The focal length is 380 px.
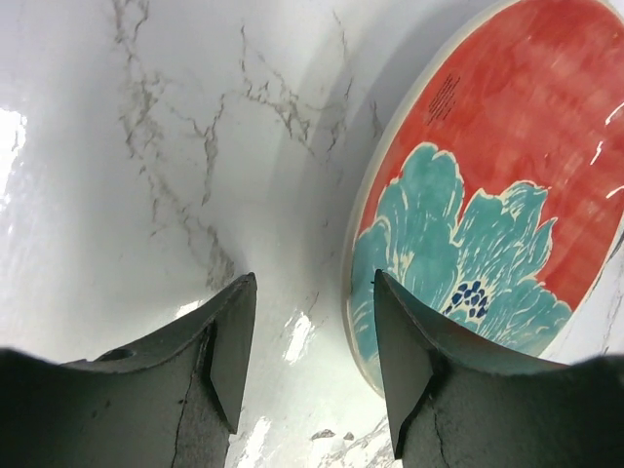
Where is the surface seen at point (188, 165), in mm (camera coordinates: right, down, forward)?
(-43, -24, 129)

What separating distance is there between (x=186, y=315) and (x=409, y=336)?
0.190 feet

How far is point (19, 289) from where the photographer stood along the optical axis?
0.116 meters

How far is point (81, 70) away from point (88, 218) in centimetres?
4.3

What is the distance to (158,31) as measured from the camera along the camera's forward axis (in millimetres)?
112

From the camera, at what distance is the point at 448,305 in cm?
21.1

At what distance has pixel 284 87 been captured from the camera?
0.136m

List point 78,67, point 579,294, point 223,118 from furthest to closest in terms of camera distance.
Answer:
1. point 579,294
2. point 223,118
3. point 78,67

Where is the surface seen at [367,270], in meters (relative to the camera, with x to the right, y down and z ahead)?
(0.020, 0.014, 0.156)

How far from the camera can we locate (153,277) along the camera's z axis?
0.444 feet

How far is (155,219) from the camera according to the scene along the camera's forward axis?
12.9 centimetres

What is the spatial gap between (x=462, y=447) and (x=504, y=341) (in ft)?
0.673

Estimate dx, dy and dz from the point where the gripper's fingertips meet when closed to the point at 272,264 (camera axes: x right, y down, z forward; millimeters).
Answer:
(-17, -6, 9)

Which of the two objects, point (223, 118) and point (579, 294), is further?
point (579, 294)

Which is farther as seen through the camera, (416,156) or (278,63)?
(416,156)

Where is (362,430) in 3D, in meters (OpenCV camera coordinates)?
(0.027, 0.118, 0.230)

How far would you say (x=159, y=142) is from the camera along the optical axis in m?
0.122

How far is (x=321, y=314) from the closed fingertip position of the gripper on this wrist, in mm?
37

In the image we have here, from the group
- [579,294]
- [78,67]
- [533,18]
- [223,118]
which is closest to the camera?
[78,67]

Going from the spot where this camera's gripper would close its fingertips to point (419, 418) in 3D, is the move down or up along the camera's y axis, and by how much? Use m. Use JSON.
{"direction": "down", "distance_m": 0.021}

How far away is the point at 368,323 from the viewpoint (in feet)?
0.539

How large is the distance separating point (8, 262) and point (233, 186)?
72mm

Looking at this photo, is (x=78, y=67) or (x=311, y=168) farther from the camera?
(x=311, y=168)

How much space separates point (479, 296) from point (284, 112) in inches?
6.22

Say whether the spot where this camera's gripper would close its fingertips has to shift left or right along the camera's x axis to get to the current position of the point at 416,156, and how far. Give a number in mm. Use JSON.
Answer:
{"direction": "right", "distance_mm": 42}

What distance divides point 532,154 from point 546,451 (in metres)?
0.196

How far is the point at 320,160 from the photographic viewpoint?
15.3 cm
